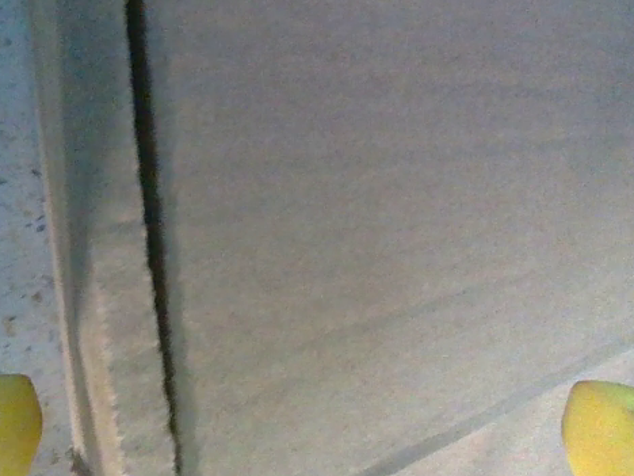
How far into the scene is the spot at column 67, row 373, counting from the camera? 12.0 cm.
Distance of the spot at column 8, row 69 from camera < 23 cm? (yes/no) Yes.
The spot at column 18, row 38 from the spot at column 52, row 368, distance? 7.3 cm.
The spot at column 14, row 164 — depth? 10.8 cm.
Calculate the distance from the spot at column 67, row 373 to the spot at column 11, row 151. 5.2 cm.
I want to know how far the spot at column 8, row 69 is from the spot at column 14, row 164. 2.0 cm.
